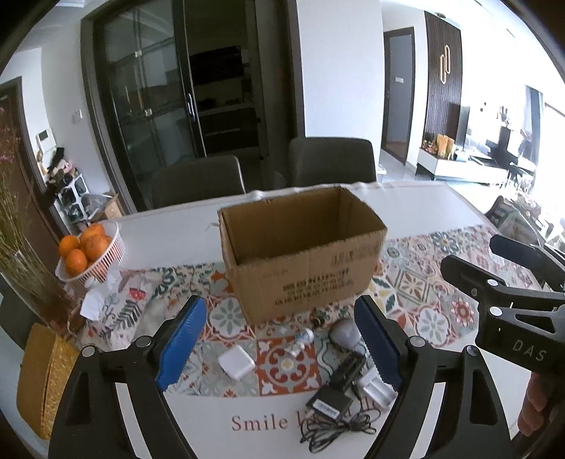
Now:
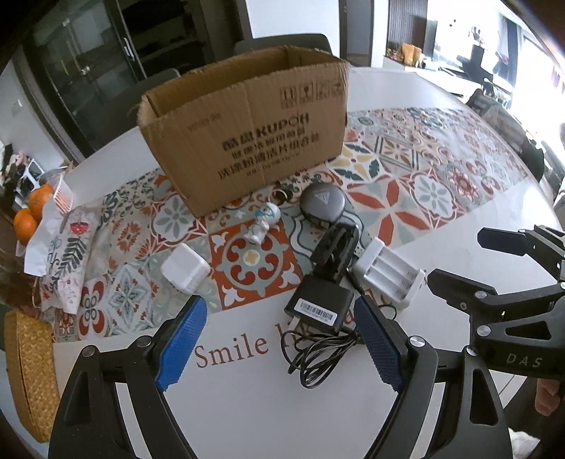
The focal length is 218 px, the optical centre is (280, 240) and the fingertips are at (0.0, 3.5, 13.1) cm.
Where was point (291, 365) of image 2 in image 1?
[302, 437]
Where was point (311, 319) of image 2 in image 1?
[321, 413]
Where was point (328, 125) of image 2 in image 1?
[362, 275]
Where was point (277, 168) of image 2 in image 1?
[316, 300]
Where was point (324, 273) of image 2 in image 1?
[336, 385]
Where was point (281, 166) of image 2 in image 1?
[320, 299]
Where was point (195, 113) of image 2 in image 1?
[271, 268]
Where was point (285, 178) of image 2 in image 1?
[321, 305]
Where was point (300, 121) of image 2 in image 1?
[341, 274]
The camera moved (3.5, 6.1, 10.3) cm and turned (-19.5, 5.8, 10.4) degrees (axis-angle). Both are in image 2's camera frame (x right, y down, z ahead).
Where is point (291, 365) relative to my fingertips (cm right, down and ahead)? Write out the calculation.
Same point in image 1: (302, 437)
Lens distortion: too large to triangulate
Estimated depth ≈ 16.8 cm
Right of the camera ≈ 1.0 cm
Down from the camera ≈ 11.0 cm
From the fingertips = (right, down, depth) − fingertips = (1.0, 11.0, 16.8) − (0.0, 3.5, 13.1) = (1.0, 7.5, 3.7) cm
Between the fingers? no
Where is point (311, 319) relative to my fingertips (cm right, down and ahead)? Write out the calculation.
Same point in image 1: (321, 413)
Lens distortion: too large to triangulate
Estimated depth ≈ 17.7 cm
Right of the camera ≈ 2.7 cm
Down from the camera ≈ 6.8 cm
From the fingertips = (right, down, depth) − fingertips = (2.7, 6.8, 17.7) − (0.0, 3.5, 13.1) = (2.7, 3.3, 4.6) cm
Between the fingers? no
